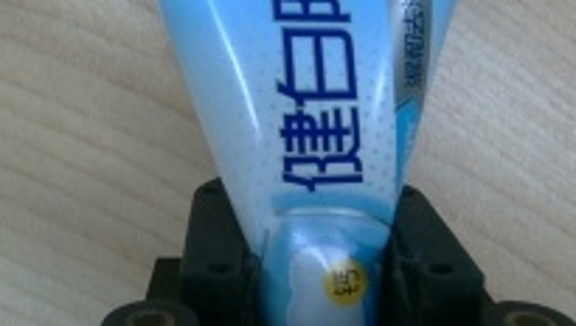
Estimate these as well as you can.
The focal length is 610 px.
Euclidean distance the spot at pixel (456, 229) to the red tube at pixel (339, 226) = not in this picture
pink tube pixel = not in the image
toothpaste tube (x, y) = (316, 60)
